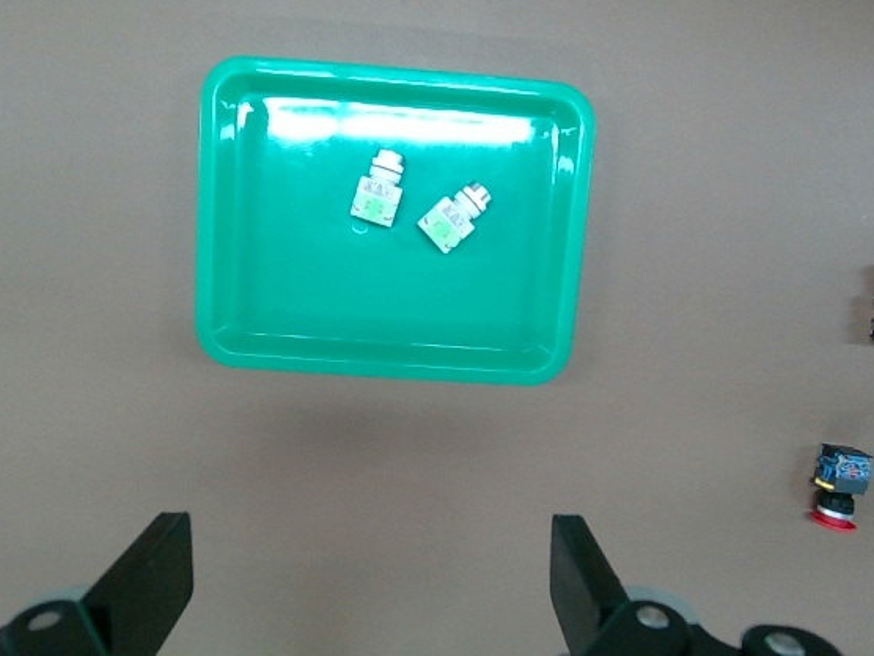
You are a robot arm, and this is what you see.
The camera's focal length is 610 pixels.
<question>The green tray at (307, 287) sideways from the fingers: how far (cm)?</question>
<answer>8.6 cm to the left</answer>
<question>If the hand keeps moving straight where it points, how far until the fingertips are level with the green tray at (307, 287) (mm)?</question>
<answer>Roughly 398 mm</answer>
